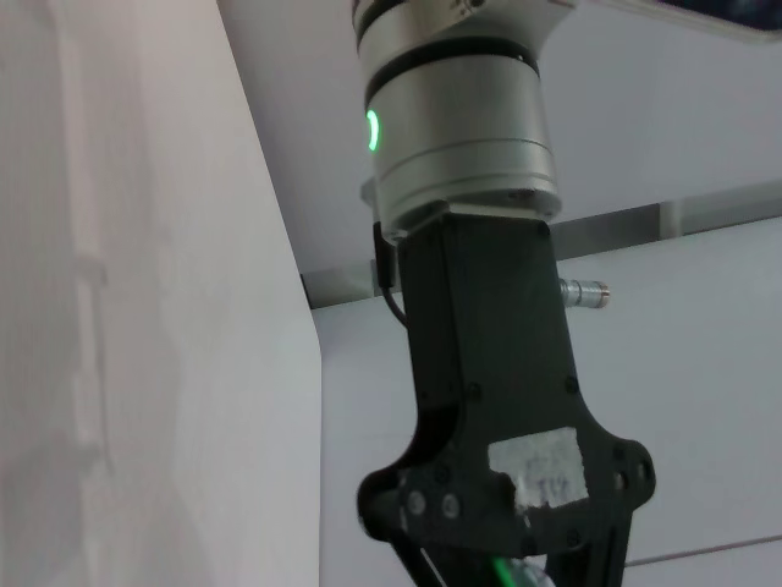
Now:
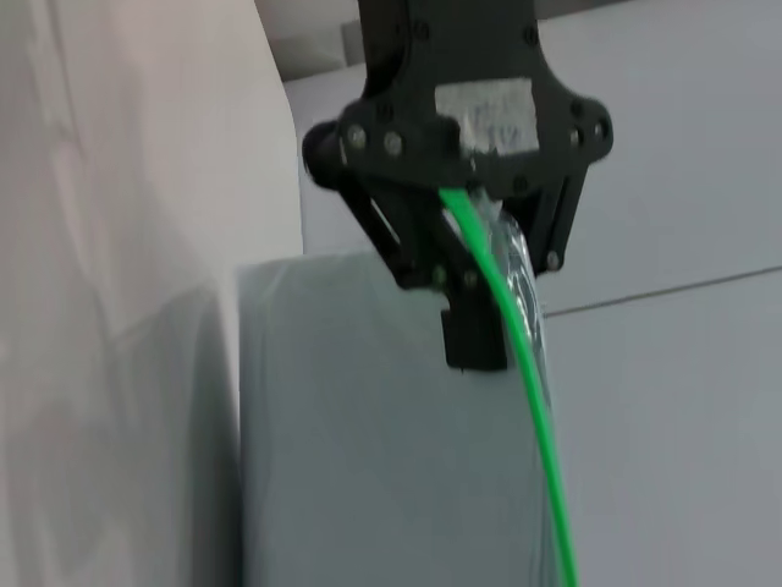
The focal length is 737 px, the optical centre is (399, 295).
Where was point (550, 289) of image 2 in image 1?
hidden
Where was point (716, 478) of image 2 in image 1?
out of view
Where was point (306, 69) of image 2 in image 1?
[335, 296]
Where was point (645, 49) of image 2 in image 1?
[661, 291]
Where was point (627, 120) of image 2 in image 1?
[648, 360]
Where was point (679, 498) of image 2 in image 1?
out of view
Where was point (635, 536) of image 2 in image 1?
out of view
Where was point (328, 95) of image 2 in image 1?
[355, 323]
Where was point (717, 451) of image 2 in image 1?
out of view
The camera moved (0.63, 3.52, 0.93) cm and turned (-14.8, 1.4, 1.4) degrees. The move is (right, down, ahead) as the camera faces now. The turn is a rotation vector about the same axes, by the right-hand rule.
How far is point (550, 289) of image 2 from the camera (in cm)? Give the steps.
Same point in image 1: hidden, so can't triangulate
Depth by eye ≈ 57.8 cm
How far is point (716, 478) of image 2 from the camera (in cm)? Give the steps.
Same point in image 1: out of view, so can't triangulate
Depth by eye ≈ 46.8 cm
